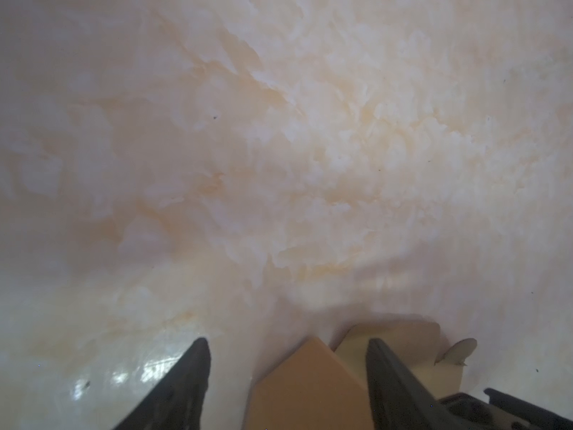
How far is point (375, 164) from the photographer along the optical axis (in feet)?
0.620

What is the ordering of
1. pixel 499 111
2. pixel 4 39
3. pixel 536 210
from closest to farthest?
1. pixel 4 39
2. pixel 499 111
3. pixel 536 210

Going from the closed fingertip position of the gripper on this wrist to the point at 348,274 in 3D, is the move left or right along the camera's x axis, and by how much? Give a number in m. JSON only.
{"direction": "right", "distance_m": 0.047}

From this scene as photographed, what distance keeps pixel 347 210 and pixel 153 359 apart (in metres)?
0.151

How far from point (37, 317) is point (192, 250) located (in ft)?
0.236

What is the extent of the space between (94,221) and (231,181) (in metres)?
0.069

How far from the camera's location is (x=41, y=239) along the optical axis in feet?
0.361

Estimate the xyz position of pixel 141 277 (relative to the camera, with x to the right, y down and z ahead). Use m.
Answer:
(-0.077, 0.031, 0.129)

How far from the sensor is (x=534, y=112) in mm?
288

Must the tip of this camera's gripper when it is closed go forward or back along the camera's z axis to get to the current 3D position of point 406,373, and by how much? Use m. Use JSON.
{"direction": "back", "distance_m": 0.022}

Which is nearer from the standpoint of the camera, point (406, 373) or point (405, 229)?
point (406, 373)

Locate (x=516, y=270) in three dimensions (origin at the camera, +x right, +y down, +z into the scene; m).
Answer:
(0.297, 0.067, 0.307)

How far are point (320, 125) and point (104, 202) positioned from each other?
0.434 feet

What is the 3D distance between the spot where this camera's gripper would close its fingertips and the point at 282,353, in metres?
0.085

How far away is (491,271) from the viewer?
281 millimetres

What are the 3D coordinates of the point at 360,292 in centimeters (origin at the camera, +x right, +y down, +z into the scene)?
(6.0, 5.9, 19.5)

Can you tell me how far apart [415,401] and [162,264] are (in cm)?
12.5

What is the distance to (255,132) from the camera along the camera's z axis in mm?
146

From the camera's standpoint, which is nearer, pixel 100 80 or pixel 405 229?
pixel 100 80

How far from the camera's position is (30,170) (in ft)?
0.348

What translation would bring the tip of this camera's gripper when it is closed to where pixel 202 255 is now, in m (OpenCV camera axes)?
(-0.050, -0.028, 0.045)

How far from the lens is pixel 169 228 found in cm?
13.2

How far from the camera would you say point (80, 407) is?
0.122m

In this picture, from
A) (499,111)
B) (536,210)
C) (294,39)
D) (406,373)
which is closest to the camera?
(406,373)

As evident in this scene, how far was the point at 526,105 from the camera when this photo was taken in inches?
10.96

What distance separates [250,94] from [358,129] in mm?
84

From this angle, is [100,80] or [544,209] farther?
[544,209]
